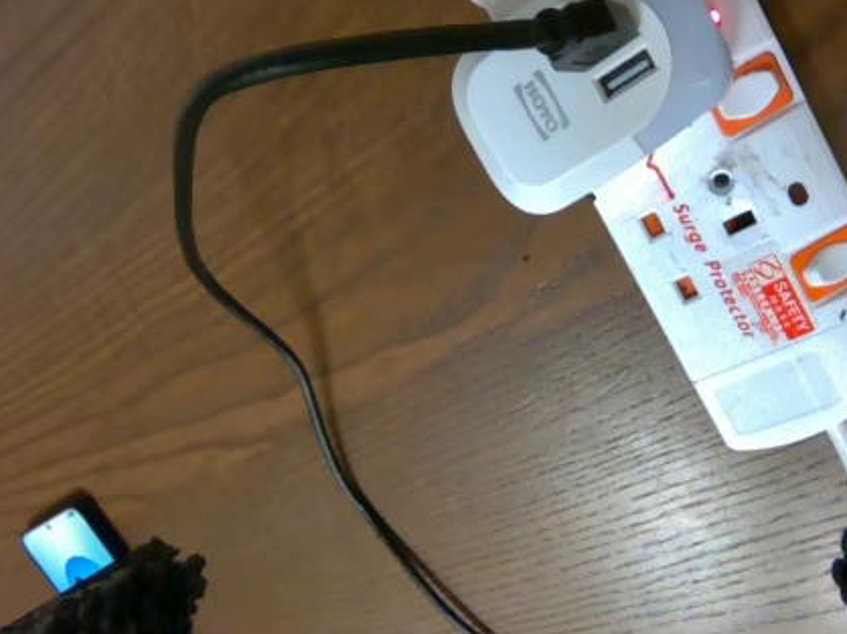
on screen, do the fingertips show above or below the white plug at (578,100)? In the picture, the fingertips are below the white plug at (578,100).
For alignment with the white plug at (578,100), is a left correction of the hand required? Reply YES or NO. NO
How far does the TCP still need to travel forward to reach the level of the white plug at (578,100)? 104 mm in the pointing direction.
